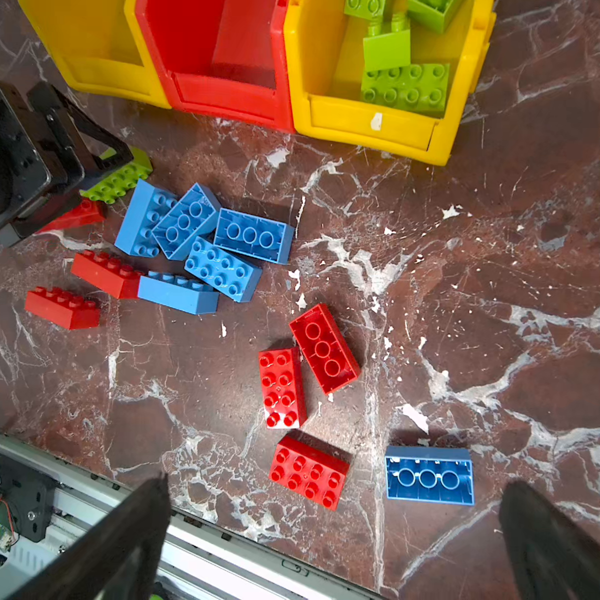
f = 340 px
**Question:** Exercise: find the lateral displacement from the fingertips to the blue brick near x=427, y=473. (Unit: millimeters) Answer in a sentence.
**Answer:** To line the gripper up with the blue brick near x=427, y=473, it needs to move 79 mm to the right.

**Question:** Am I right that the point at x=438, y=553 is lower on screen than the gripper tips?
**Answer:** Yes.

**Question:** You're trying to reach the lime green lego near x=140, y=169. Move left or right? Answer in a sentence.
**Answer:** Compared with the jaws, the lime green lego near x=140, y=169 is off to the left.

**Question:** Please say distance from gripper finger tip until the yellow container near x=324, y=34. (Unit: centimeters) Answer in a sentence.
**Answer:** From the fingertips, the distance to the yellow container near x=324, y=34 comes to 28.2 cm.

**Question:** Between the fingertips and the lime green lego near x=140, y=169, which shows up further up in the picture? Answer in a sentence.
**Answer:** In the picture, the lime green lego near x=140, y=169 appears further up.

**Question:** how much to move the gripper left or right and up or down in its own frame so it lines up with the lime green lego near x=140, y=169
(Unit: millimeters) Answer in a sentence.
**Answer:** To line the gripper up with the lime green lego near x=140, y=169 in its own frame, it should move 179 mm to the left and 47 mm up.

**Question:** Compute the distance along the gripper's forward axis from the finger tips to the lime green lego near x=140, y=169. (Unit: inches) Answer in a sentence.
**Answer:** The forward distance from the fingertips along the tool axis to the lime green lego near x=140, y=169 is 11.3 in.

